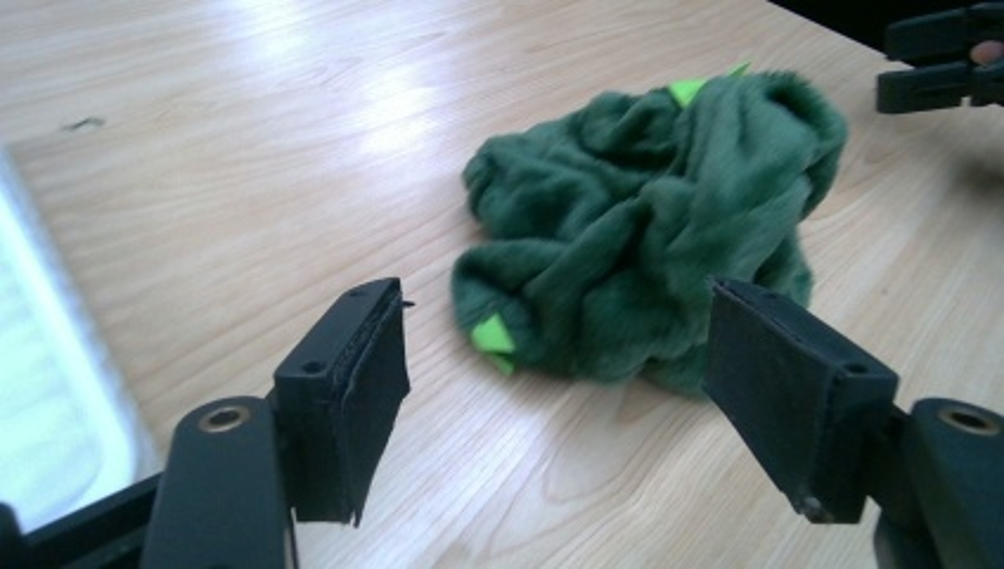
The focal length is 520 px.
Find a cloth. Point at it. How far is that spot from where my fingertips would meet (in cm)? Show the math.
Where the fingertips would meet: at (546, 318), depth ~ 11.4 cm
Cloth: at (645, 243), depth ~ 17.5 cm
Ahead = object depth - fingertip depth = 17.5 - 11.4 = 6.1 cm
Right of the fingertips ~ 3.9 cm
Down from the fingertips ~ -2.2 cm
Total distance = sqrt(ahead**2 + right**2 + down**2) = sqrt(6.1**2 + 3.9**2 + (-2.2)**2) = 7.6 cm
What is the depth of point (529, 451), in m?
0.190
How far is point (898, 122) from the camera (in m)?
0.368
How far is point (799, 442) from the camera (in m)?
0.074
